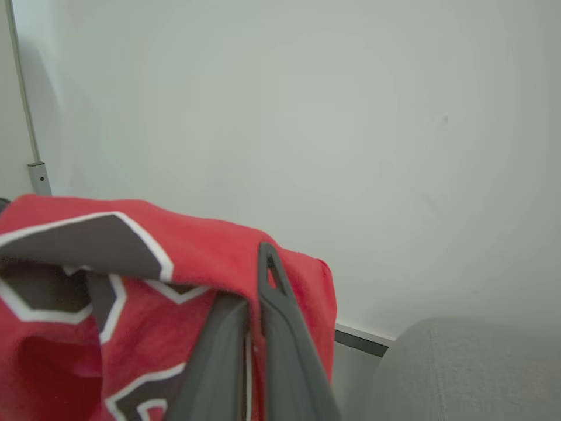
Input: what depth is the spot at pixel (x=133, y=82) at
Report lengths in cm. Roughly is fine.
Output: Close to 77 centimeters.
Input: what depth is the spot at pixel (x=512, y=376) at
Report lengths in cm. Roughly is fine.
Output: Depth: 31 centimeters.
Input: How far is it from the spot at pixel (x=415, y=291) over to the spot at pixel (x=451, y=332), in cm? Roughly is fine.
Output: roughly 25 centimeters
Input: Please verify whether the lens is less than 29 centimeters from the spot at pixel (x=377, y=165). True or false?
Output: false
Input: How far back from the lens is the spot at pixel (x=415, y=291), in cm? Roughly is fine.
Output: 66 centimeters from the camera.
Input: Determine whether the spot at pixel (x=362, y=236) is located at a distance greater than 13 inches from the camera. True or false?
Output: true
